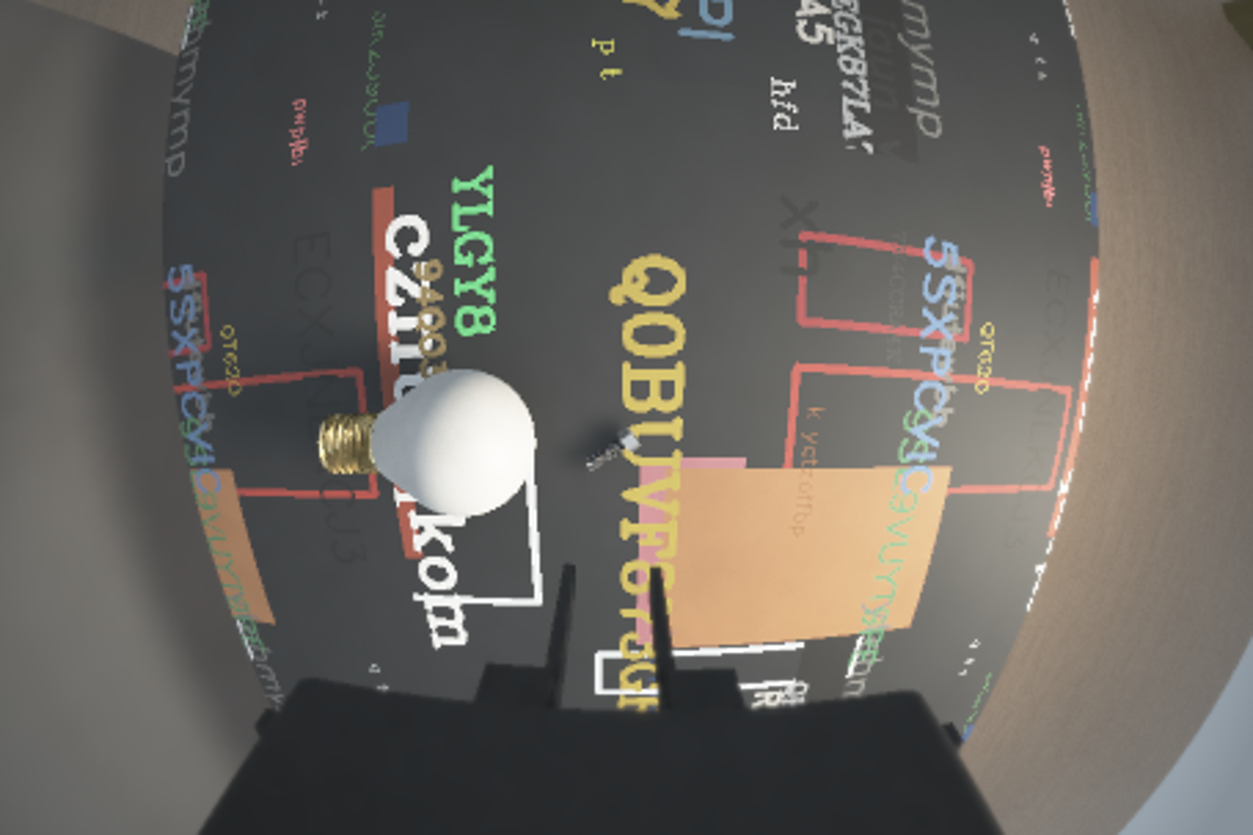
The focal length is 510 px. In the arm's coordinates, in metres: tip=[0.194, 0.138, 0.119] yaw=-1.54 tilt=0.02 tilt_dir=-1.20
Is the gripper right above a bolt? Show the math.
Bolt: pixel (615, 447)
Spot straight below the gripper: (609, 459)
Error right in the picture: about 0.002 m
Error up in the picture: about 0.008 m
Picture right, in the arm's axes = (cos(yaw), sin(yaw)) = (cos(-1.54), sin(-1.54)) = (0.031, -1.000)
Picture up, in the arm's axes = (-sin(yaw), cos(yaw)) = (1.000, 0.031)
Move = error right * picture right + error up * picture up = 0.002 * (0.031, -1.000) + 0.008 * (1.000, 0.031) = (0.008, -0.002) m
New position = tip + move = (0.194, 0.138) + (0.008, -0.002) = (0.202, 0.136) m
Length of the move = sqrt(0.008^2 + (-0.002)^2) = 0.008 m
Lined up (within 0.02 m)? 0.008 < 0.02, so yes
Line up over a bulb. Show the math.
Bulb: pixel (439, 442)
Spot straight below the gripper: (609, 459)
Error right in the picture: about -0.059 m
Error up in the picture: about 0.024 m
Picture right, in the arm's axes = (cos(yaw), sin(yaw)) = (cos(-1.54), sin(-1.54)) = (0.031, -1.000)
Picture up, in the arm's axes = (-sin(yaw), cos(yaw)) = (1.000, 0.031)
Move = error right * picture right + error up * picture up = -0.059 * (0.031, -1.000) + 0.024 * (1.000, 0.031) = (0.022, 0.060) m
New position = tip + move = (0.194, 0.138) + (0.022, 0.060) = (0.216, 0.198) m
Length of the move = sqrt(0.022^2 + 0.060^2) = 0.064 m
Lined up already (within 0.02 m)? 0.064 >= 0.02, so no
